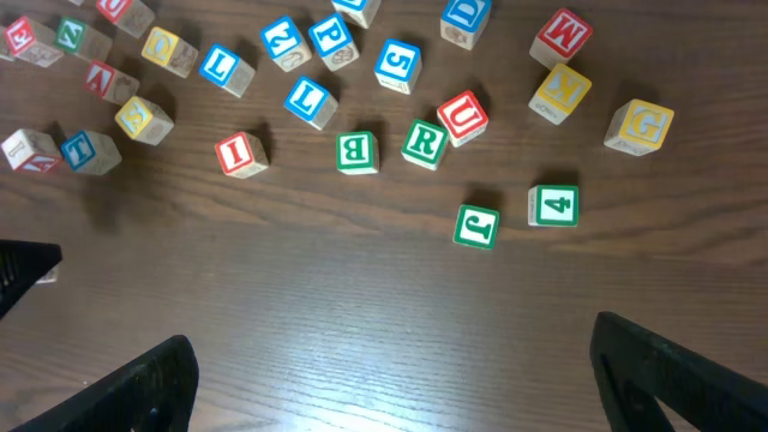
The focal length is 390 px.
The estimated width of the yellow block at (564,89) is 0.030m.
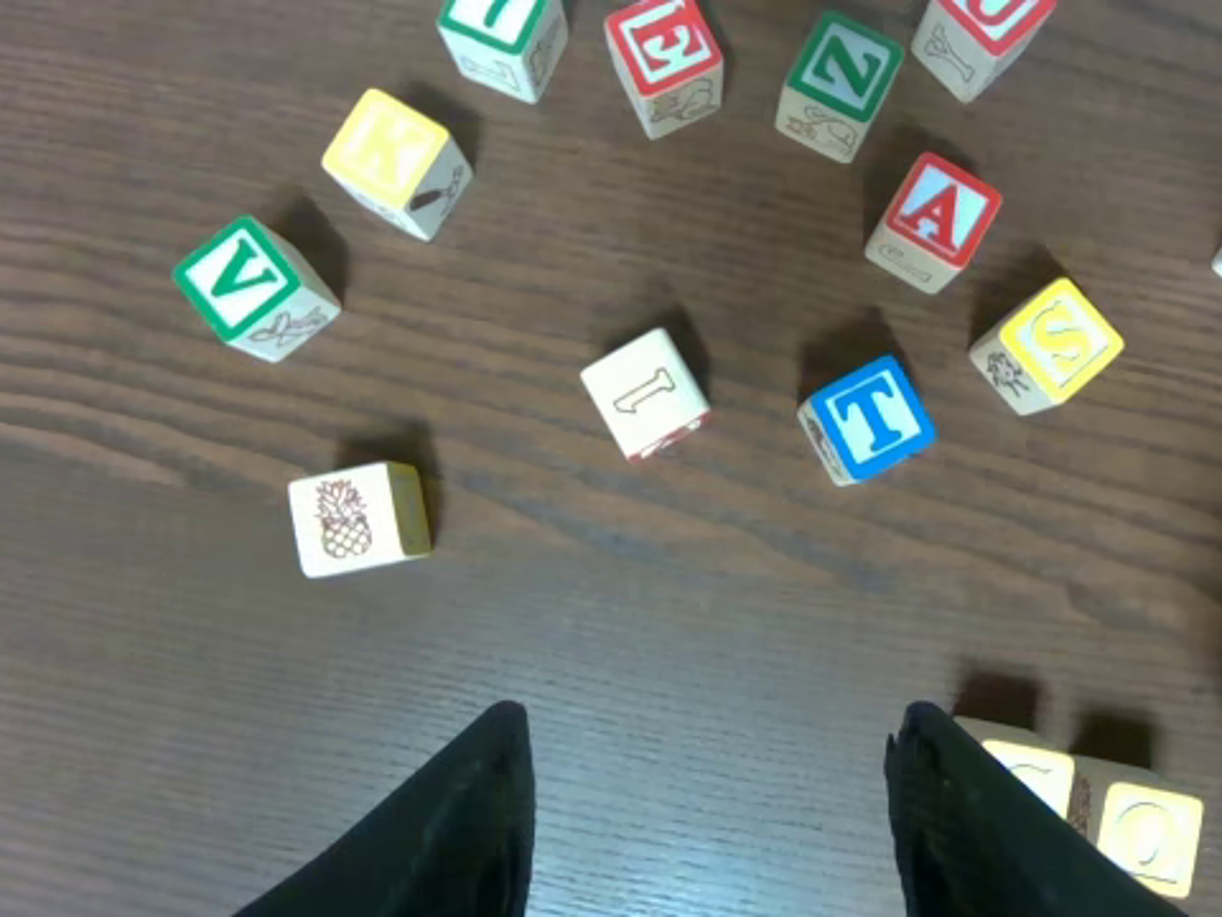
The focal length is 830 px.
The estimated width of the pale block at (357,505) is 0.037m.
